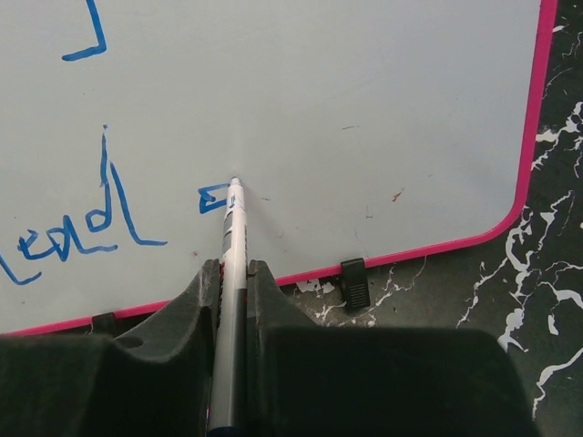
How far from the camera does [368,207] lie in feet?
0.696

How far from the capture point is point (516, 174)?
8.33 inches

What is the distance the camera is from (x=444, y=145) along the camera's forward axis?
7.79 inches

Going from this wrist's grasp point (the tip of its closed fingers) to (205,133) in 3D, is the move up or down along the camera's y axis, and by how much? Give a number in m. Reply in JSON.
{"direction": "up", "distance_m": 0.059}

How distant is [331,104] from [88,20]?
0.349ft

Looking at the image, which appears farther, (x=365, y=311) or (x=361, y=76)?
(x=365, y=311)

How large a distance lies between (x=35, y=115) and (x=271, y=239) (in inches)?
5.08

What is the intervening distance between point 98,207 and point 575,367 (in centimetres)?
27.3

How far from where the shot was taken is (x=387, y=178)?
0.204 meters

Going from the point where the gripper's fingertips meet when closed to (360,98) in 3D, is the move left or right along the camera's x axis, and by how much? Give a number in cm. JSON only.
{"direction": "right", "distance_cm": 5.2}

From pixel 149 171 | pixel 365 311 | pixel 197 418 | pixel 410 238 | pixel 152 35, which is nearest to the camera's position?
pixel 197 418

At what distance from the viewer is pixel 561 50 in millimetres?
304

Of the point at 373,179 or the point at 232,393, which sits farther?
the point at 373,179

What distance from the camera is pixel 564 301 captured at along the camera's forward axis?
9.56 inches

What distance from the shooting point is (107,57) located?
15.9cm

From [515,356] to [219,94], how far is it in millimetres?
217

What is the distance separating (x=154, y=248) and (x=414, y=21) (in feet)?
0.541

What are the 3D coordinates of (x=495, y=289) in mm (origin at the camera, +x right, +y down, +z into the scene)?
(122, 43, 248)

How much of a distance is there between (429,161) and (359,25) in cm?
7.5

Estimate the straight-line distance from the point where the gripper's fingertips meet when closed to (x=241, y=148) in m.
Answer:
0.066

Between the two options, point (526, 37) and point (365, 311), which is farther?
point (365, 311)

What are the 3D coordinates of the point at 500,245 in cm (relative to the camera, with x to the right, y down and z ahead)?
(13.0, 1.7, 25.7)

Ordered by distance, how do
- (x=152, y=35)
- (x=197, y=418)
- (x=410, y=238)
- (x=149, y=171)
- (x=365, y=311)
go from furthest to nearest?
(x=365, y=311) > (x=410, y=238) > (x=149, y=171) > (x=152, y=35) > (x=197, y=418)

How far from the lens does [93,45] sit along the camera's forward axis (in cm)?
15.5

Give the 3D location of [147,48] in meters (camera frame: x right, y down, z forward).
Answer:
(-0.060, -0.070, 0.159)

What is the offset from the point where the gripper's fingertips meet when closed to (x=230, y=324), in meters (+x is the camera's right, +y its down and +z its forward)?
(0.005, 0.009, -0.045)

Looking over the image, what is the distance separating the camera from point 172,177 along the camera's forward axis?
19.1 cm
